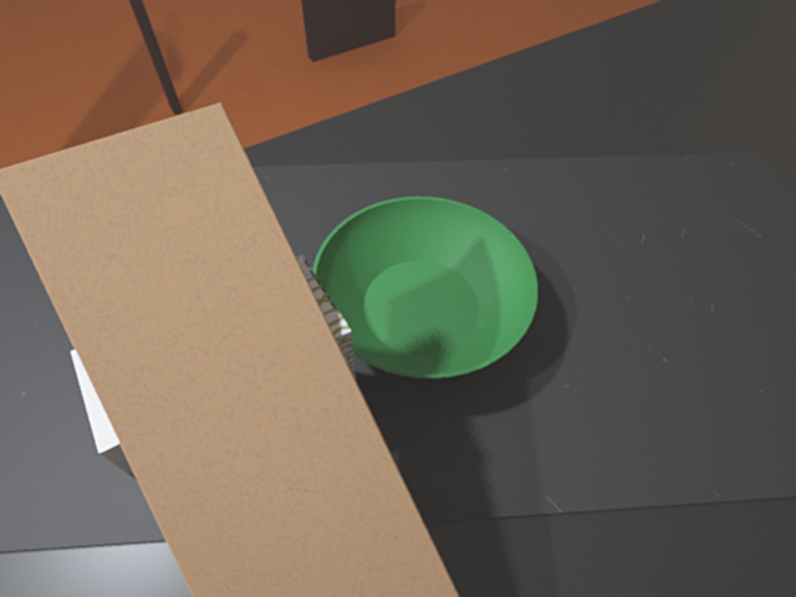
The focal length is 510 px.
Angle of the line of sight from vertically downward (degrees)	35
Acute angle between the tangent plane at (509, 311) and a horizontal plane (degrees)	46
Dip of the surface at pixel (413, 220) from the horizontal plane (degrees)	49
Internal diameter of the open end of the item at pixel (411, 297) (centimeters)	11
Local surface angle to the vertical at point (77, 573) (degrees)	90
